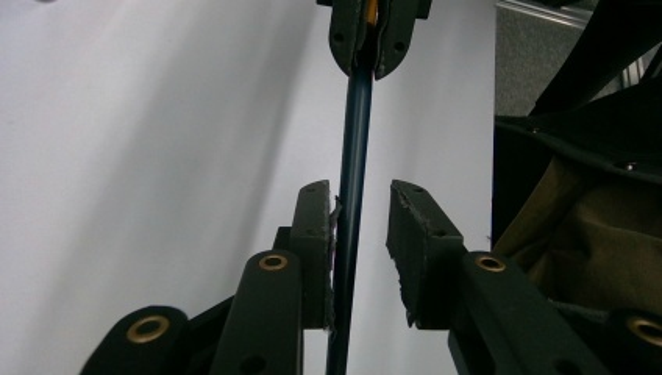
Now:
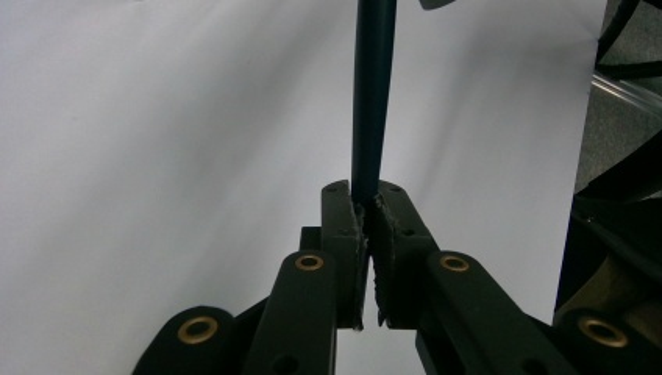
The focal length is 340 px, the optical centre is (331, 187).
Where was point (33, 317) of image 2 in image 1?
[16, 305]
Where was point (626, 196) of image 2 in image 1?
[569, 105]
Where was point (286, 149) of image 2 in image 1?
[222, 112]
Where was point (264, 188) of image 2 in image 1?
[208, 150]
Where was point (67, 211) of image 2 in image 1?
[27, 208]
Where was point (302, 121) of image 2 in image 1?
[231, 84]
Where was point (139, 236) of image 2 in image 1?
[100, 216]
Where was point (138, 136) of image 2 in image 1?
[79, 129]
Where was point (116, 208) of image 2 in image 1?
[73, 196]
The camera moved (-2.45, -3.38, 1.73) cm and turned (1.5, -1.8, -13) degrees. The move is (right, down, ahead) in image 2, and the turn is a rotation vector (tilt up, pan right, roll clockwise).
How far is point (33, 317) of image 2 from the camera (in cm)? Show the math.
In image 1: (16, 305)
Lens distortion: small
With the camera's turn undone = (16, 305) rotated by (-1.5, 1.8, 13) degrees = (14, 240)
Parallax in y = 240 - 317 = -77 px
Pixels from centre = 240 - 187 = 53 px
Depth = (focal length * move down - pixels from centre * move ahead) / parallax = (340 * (-3.38) - 53 * 1.73) / (-77) = (-1149.2 - 91.69) / (-77) = -1240.89 / (-77) = 16.1 cm
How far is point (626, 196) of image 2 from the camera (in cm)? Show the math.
In image 1: (569, 105)
Lens distortion: small
With the camera's turn undone = (569, 105) rotated by (-1.5, 1.8, 13) degrees = (596, 170)
Parallax in x = 596 - 626 = -30 px
Pixels from centre = 596 - 331 = 265 px
Depth = (focal length * move right - pixels from centre * move ahead) / parallax = (340 * (-2.45) - 265 * 1.73) / (-30) = (-833 - 458.45) / (-30) = -1291.45 / (-30) = 43.0 cm
